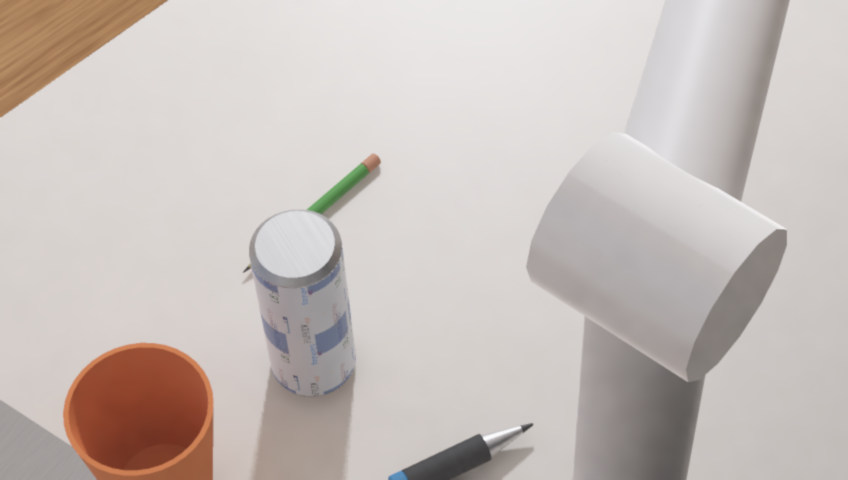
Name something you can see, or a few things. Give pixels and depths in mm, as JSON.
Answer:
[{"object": "can", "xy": [303, 301], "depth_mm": 1100}]

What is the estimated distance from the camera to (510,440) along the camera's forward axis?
1164 millimetres

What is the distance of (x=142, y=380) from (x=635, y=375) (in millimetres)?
455

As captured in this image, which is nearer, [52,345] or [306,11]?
[52,345]

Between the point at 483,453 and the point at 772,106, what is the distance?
332mm

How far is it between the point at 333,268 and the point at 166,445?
0.560 feet

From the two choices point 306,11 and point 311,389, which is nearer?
point 311,389

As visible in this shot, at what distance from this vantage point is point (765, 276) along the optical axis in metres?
0.716

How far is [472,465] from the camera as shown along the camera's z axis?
1.155m

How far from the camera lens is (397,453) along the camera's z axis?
1173 mm

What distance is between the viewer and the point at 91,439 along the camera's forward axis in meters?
1.117

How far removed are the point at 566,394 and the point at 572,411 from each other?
0.040 ft

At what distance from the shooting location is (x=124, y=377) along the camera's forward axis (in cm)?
112.0

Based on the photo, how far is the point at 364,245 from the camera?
1.257m

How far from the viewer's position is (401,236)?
4.133ft

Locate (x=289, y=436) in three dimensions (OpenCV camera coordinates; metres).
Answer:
(-0.082, 0.119, 1.182)

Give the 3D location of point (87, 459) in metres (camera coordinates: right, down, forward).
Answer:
(-0.184, 0.120, 1.065)
